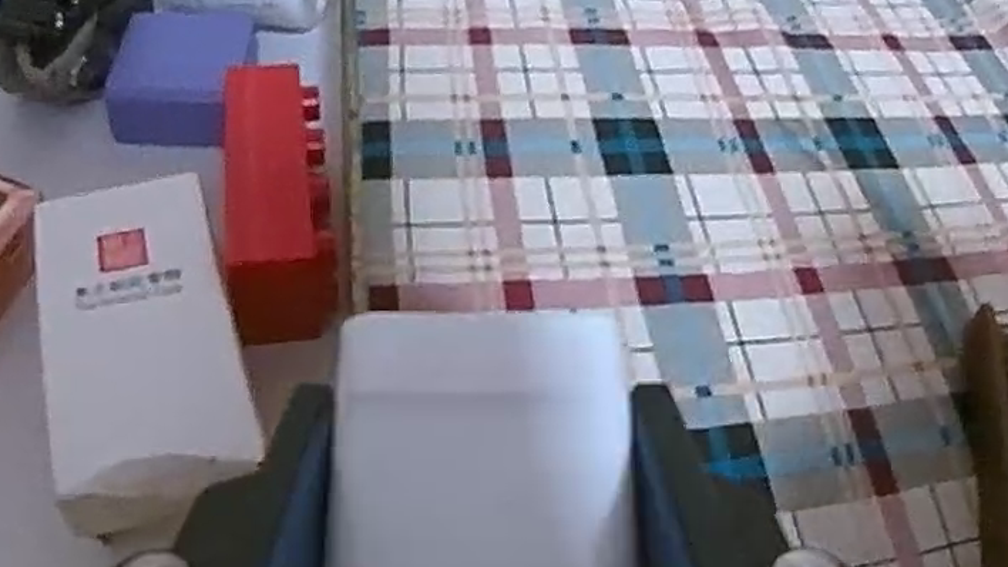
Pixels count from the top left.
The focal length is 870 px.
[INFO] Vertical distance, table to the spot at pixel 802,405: 0.0 inches
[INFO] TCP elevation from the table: 2.5 inches
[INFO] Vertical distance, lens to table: 7.2 inches
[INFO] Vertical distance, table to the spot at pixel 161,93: 1.3 inches
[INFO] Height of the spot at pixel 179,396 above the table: 1.7 inches
